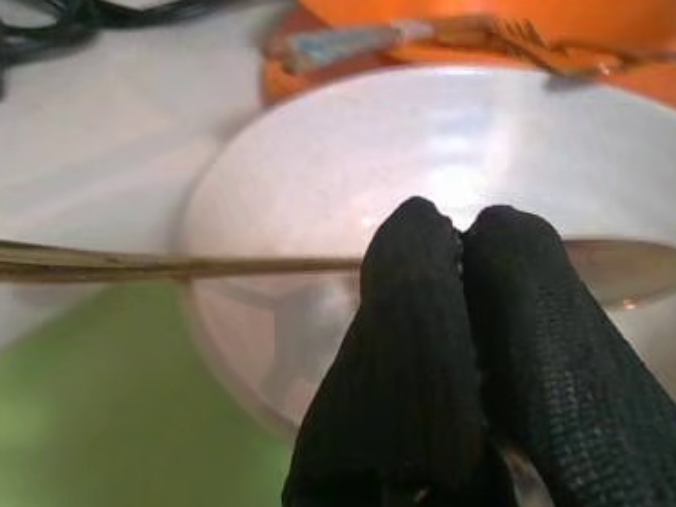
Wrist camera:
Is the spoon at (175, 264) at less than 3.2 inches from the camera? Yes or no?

no

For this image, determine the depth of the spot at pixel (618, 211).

8.8 inches

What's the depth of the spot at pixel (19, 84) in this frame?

15.0 inches

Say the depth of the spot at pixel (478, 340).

2.9 inches

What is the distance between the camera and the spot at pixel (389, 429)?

2.4 inches

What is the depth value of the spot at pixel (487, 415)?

2.6 inches

